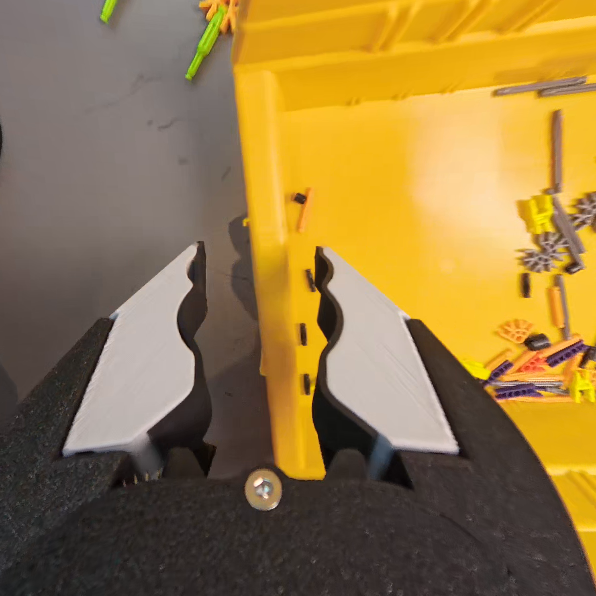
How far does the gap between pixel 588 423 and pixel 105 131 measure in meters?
0.322

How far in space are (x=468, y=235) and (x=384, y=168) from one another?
0.060m

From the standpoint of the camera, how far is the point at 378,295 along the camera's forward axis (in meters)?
0.107

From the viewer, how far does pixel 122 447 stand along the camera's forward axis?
6.0 centimetres

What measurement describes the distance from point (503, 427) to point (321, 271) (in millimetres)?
72

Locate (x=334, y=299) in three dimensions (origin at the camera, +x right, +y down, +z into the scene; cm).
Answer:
(1.1, 0.0, 10.3)

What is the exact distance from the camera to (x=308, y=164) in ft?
0.582

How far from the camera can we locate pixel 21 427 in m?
0.060

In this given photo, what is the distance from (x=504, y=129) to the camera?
0.176 meters

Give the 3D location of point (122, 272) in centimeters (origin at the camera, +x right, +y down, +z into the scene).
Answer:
(-11.3, -1.7, 19.4)

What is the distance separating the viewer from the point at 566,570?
0.054 m

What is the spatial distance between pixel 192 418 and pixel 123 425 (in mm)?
14

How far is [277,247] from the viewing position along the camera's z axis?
5.63 inches

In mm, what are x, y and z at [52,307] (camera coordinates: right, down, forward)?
(-164, 6, 199)

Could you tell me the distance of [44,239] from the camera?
0.609 ft

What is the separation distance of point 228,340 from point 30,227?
143mm

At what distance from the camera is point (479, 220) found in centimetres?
19.0
